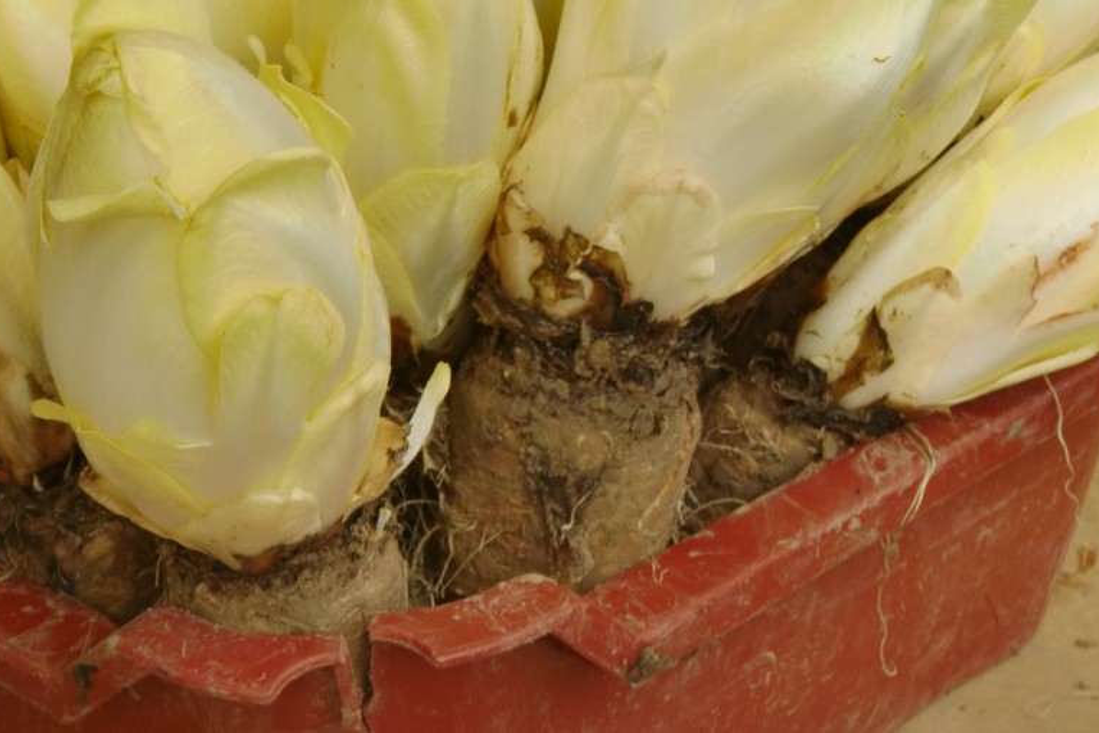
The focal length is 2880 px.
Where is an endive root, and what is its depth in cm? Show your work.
Location: (564, 448)
Edges: (455, 593), (658, 323)
Span in the image = √((658 - 455)² + (593 - 323)²) = 338 px
Physical span ≈ 7.4 cm
Distance from the camera = focal length · physical span / span in the image = 2880 · 7.4 / 338 = 63.1 cm
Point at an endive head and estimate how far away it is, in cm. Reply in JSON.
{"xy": [744, 19], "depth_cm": 58.1}
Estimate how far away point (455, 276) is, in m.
0.61
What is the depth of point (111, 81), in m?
0.52
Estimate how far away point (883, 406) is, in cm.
66.2
